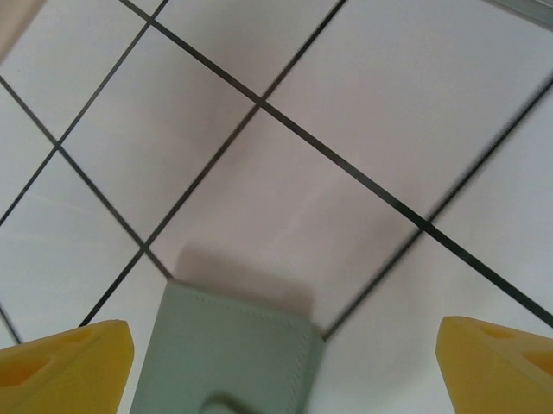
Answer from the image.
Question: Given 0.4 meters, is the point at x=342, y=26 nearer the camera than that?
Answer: yes

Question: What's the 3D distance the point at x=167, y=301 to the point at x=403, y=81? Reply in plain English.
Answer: It comes to 0.15 meters.

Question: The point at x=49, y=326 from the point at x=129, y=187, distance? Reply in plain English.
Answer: ~0.09 meters

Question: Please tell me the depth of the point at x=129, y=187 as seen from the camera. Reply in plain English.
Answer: I'd estimate 0.19 meters.

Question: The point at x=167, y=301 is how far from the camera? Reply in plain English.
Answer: 0.17 meters from the camera.

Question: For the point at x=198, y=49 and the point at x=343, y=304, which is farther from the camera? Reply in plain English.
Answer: It would be the point at x=198, y=49.

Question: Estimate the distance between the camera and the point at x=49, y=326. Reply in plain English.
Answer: Roughly 0.20 meters.

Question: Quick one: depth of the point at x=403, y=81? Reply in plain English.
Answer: The point at x=403, y=81 sits about 0.15 meters away.

